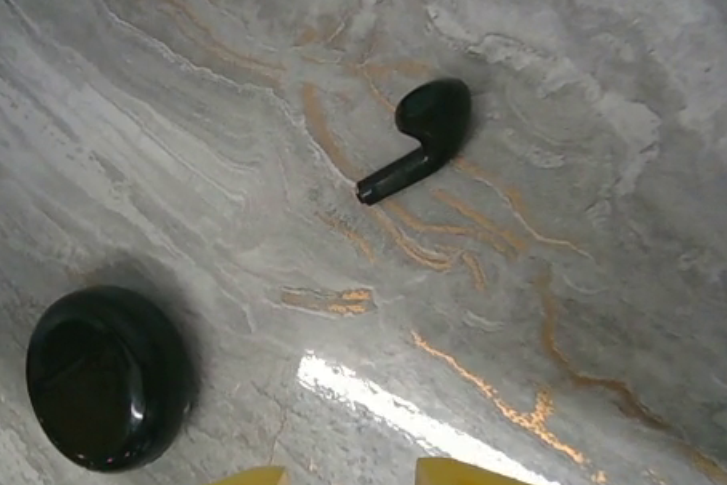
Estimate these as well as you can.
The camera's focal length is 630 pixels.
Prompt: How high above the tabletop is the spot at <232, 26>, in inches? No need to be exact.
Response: About 0 inches.

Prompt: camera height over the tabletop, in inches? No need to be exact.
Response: About 5 inches.

